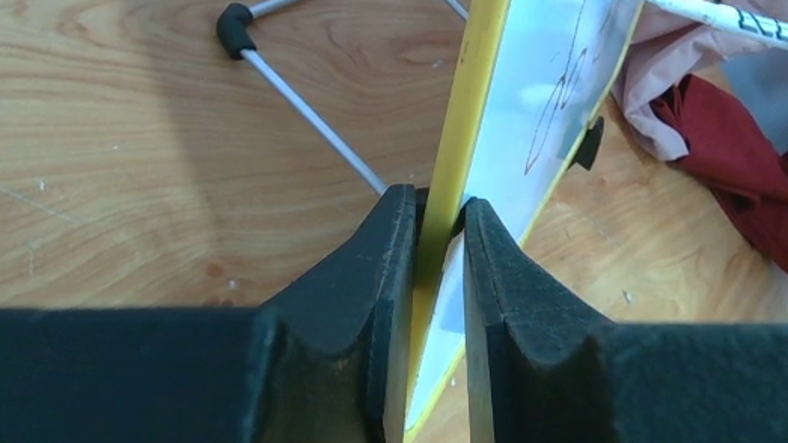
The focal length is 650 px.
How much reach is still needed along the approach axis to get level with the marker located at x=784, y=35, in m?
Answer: 0.111 meters more.
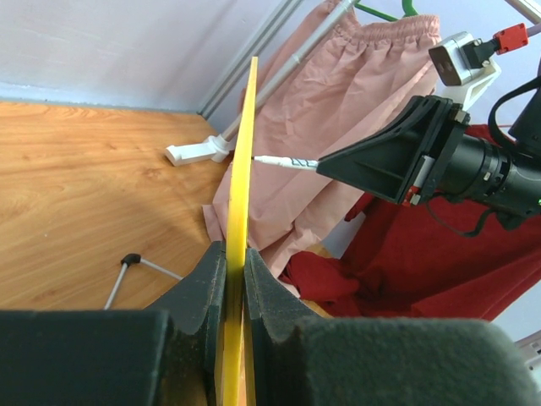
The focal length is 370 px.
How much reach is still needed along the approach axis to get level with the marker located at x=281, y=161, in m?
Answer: 0.190 meters more.
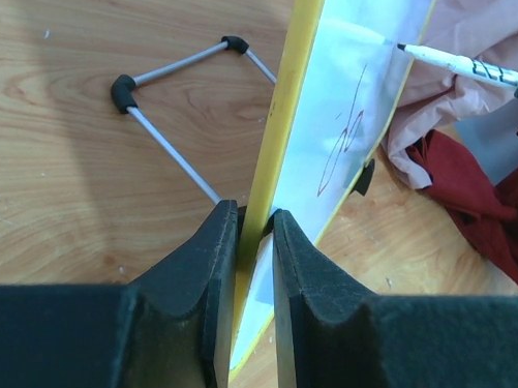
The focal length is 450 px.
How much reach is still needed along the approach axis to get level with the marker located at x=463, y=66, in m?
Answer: 0.115 meters more.
